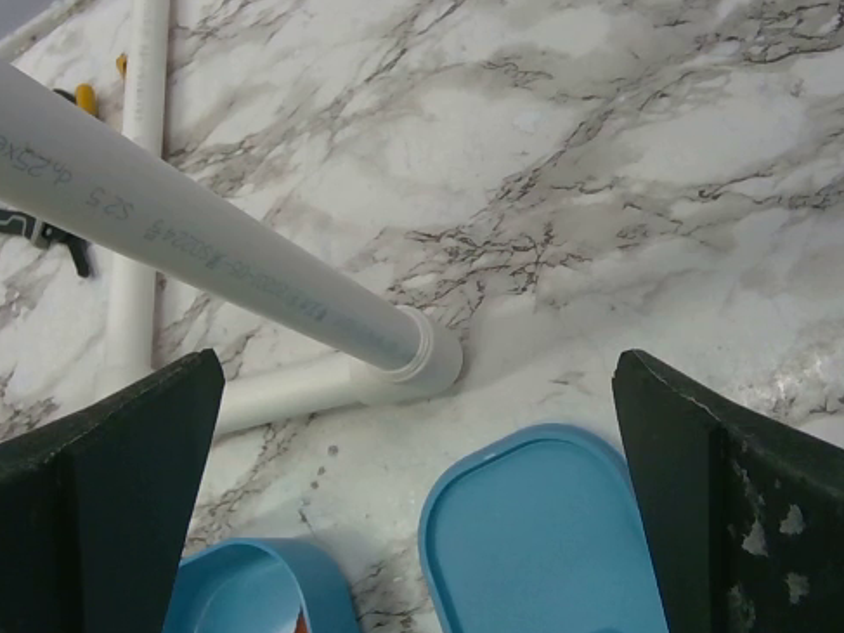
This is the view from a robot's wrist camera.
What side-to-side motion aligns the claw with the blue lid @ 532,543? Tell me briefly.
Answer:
Roughly 0.045 metres to the right.
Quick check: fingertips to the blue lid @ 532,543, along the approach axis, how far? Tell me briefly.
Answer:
0.017 metres in the pointing direction.
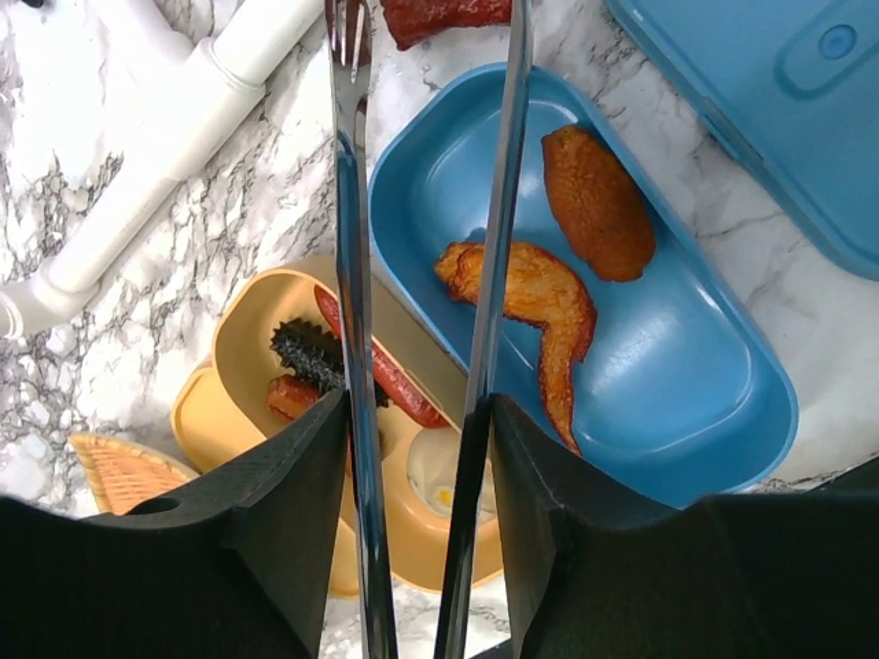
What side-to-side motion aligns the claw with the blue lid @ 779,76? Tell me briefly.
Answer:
Roughly 0.124 metres to the right.
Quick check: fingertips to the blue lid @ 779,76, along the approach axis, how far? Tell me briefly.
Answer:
0.108 metres in the pointing direction.
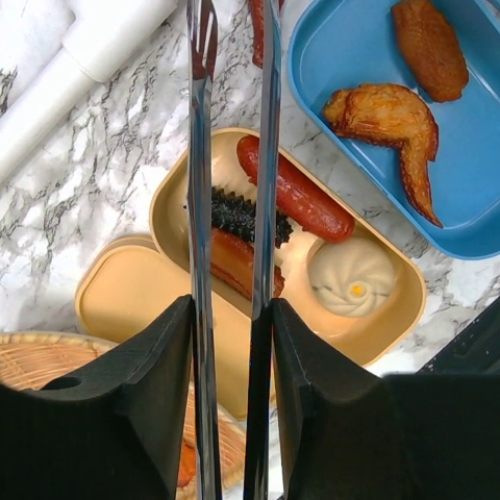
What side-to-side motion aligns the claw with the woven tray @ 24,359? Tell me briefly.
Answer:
Roughly 0.171 metres to the left.
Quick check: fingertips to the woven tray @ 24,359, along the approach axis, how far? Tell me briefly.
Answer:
0.060 metres in the pointing direction.
